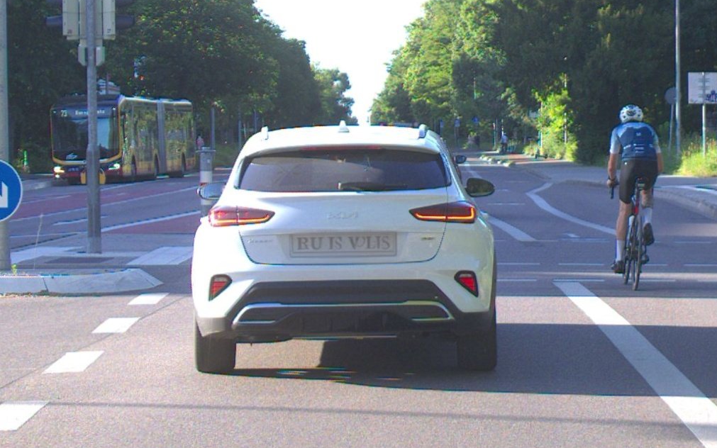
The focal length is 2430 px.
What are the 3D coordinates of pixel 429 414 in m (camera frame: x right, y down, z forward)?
(0.36, 0.98, 12.57)

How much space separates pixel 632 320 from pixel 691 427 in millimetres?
5908

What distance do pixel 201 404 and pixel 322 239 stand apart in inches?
46.1

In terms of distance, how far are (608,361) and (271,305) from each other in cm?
266

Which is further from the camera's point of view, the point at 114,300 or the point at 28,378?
the point at 114,300

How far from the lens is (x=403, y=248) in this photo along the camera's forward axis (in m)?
13.5

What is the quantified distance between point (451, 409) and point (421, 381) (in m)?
1.37

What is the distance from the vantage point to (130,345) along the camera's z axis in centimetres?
1645

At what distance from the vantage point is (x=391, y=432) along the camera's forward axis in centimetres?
1176

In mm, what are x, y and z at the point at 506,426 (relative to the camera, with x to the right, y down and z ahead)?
(722, 985, 11931)

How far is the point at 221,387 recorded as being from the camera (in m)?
13.7

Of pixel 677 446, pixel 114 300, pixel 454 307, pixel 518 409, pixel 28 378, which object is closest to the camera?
pixel 677 446

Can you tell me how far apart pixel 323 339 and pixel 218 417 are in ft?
4.67

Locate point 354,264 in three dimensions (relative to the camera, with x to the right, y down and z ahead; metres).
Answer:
(-0.02, 0.22, 13.41)

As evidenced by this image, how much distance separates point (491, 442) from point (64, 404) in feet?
9.10

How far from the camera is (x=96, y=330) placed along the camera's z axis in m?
17.8

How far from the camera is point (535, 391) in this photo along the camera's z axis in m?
13.5

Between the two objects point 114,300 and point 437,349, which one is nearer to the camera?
point 437,349

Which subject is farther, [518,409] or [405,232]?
[405,232]

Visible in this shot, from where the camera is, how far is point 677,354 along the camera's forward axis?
15.6 metres

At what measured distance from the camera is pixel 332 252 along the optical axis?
13.4 metres

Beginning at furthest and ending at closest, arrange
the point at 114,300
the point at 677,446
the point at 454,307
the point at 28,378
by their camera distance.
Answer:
1. the point at 114,300
2. the point at 28,378
3. the point at 454,307
4. the point at 677,446

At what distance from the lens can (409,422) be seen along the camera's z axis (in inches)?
478
